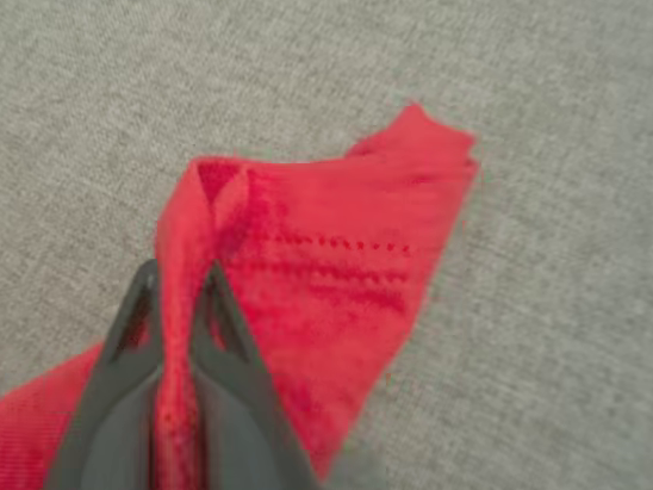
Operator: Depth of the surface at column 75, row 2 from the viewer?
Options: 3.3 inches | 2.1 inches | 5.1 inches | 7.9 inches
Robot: 5.1 inches
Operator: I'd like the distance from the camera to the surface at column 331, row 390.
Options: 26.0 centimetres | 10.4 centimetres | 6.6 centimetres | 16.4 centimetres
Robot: 10.4 centimetres
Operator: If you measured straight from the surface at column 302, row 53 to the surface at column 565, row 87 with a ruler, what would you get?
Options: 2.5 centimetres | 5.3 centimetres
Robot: 5.3 centimetres
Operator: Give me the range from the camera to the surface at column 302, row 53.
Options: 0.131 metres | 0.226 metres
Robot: 0.131 metres
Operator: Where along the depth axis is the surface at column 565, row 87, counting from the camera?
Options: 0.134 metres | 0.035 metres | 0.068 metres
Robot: 0.134 metres
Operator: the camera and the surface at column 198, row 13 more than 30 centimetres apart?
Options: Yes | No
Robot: No
